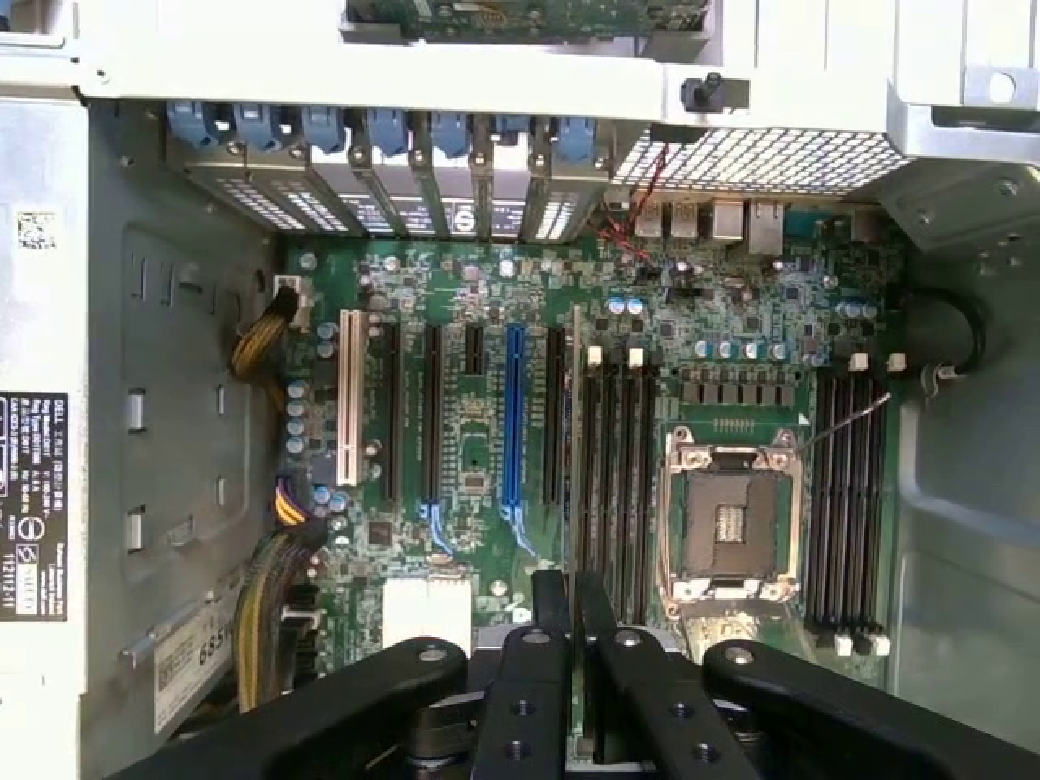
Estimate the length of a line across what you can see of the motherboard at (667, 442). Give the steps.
Actual size ≈ 31.8 cm
Endpoints: (283, 435), (892, 447)
Size in the image = √((892 − 283)² + (447 − 435)²) = 609 px
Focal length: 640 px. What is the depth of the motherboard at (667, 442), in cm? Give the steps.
Distance from the camera = focal length × actual size ÷ size in the image = 640 × 31.8 ÷ 609 = 33.4 cm
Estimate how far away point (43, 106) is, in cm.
17.1
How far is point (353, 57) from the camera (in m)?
0.172
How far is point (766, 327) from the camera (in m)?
0.334
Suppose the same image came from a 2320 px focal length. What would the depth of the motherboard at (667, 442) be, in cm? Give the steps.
Distance from the camera = focal length × actual size ÷ size in the image = 2320 × 31.8 ÷ 609 = 121.1 cm
